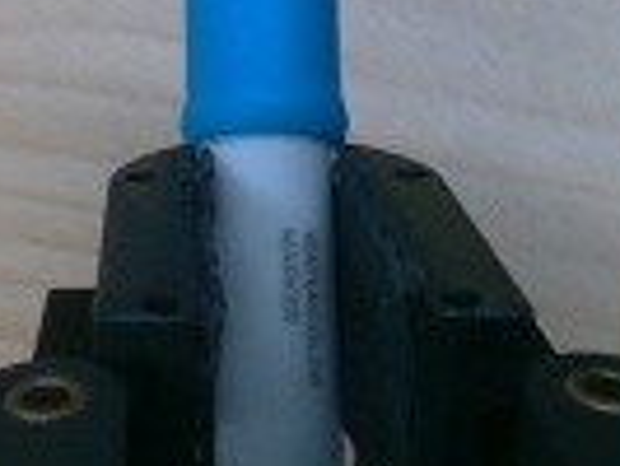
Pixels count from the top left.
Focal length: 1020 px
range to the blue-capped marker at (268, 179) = 4 in
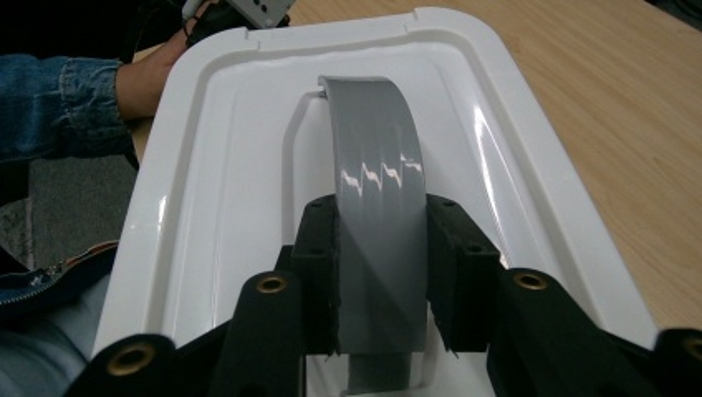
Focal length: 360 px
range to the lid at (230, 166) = 9 in
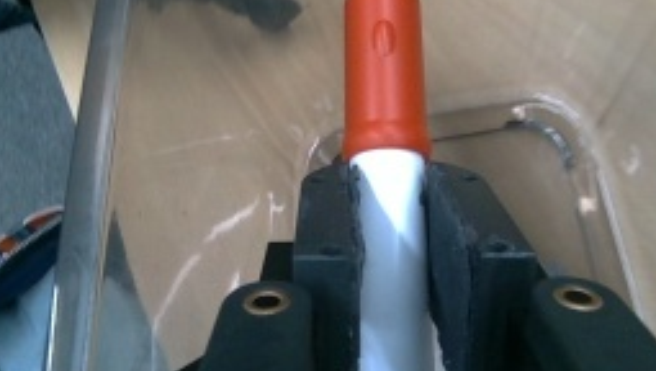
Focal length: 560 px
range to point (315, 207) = 3 in
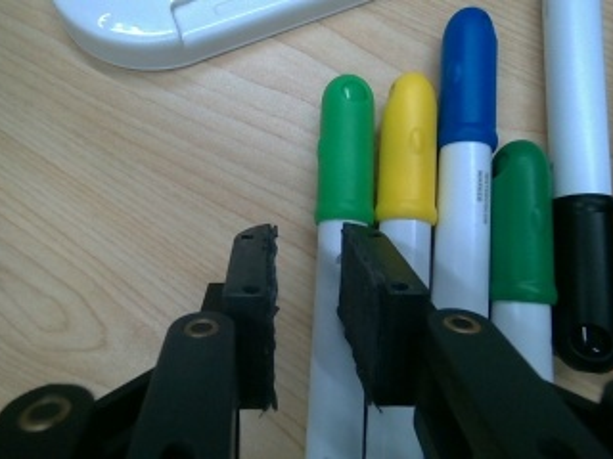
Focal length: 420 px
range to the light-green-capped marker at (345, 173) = 5 in
